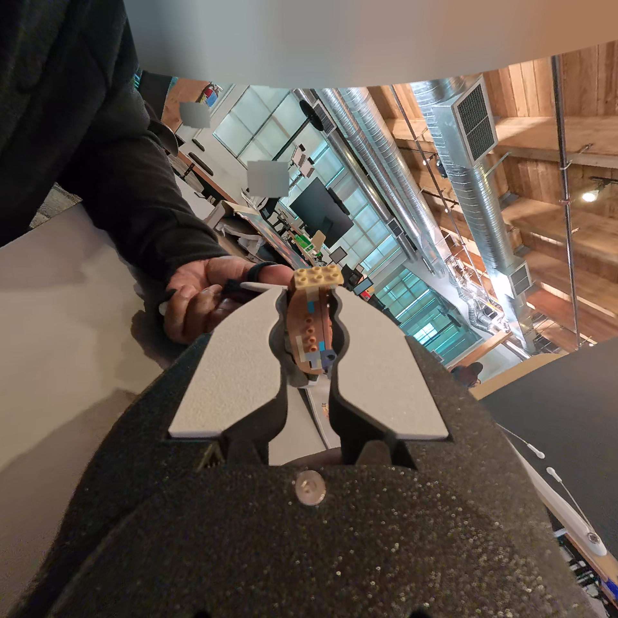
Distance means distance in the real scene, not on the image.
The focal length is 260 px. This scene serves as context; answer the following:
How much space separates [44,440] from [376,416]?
175mm

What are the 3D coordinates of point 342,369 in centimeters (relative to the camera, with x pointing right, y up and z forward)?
(1.0, -1.9, 8.0)

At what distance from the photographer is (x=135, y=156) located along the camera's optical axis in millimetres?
304

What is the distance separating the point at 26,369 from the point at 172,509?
175 mm

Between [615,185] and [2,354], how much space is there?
4.281 metres

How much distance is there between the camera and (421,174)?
16.384 ft

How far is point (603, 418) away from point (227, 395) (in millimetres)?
674

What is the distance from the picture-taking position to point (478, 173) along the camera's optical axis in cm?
285.4

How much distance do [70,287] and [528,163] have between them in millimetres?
4450

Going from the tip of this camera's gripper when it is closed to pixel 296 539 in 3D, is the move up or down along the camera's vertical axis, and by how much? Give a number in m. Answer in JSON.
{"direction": "down", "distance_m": 0.048}

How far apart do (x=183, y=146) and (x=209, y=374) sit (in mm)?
2258

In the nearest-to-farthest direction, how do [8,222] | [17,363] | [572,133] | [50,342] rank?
[17,363] → [50,342] → [8,222] → [572,133]

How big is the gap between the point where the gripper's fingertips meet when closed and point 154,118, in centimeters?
59.1

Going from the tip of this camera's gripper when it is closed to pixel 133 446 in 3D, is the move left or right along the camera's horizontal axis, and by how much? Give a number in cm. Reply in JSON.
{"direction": "left", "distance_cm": 4.0}

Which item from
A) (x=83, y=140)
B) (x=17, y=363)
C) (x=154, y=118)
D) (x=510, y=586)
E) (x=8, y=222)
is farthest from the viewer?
(x=154, y=118)

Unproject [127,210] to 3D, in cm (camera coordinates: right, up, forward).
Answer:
(-20.5, 11.1, 29.2)

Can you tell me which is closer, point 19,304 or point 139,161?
point 19,304

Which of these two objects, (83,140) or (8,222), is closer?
(8,222)

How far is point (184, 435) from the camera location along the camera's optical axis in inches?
2.44

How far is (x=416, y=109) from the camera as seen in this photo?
3877mm

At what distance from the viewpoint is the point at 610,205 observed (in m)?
2.814

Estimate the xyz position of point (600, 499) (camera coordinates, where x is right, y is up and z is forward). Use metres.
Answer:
(0.434, -0.284, 0.387)

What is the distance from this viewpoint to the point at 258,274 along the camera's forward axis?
218 millimetres

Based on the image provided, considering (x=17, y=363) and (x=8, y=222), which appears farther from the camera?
(x=8, y=222)

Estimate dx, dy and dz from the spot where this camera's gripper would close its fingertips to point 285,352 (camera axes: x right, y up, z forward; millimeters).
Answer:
(-18, -43, 51)

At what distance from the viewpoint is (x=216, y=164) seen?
248.2cm

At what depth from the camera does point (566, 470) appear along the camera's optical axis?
0.424 m
